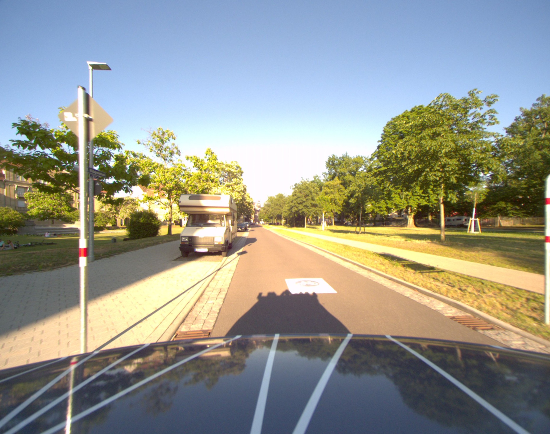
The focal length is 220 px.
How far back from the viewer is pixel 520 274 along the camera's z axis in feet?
21.1

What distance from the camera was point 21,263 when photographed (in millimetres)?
7128

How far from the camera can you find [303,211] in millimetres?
38069

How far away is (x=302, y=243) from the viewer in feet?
59.4

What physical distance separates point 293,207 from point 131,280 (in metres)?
32.6

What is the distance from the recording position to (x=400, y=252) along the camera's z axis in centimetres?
1135

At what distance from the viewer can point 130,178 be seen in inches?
376

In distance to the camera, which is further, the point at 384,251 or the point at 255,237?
the point at 255,237

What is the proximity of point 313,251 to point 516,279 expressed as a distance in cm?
843

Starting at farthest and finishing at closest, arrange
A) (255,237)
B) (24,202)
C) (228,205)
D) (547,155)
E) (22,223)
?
(24,202), (22,223), (547,155), (255,237), (228,205)

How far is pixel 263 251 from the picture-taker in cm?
1194

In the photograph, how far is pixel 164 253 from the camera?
10.7m

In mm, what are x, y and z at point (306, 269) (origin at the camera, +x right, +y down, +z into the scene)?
(1237, 2068, 8348)

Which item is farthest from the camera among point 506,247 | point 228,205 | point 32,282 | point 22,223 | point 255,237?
point 22,223

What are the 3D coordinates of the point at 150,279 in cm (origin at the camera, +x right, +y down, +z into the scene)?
(-386, 195, 664)

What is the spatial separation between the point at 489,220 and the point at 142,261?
59401mm

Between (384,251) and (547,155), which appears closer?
(384,251)

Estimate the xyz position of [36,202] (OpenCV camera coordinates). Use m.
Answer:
(-65.54, -3.86, 59.96)

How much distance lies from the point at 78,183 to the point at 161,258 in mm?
4715

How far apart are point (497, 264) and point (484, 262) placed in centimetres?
40

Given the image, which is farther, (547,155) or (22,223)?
(22,223)

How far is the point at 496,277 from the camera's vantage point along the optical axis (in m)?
6.43

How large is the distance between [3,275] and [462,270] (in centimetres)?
1389
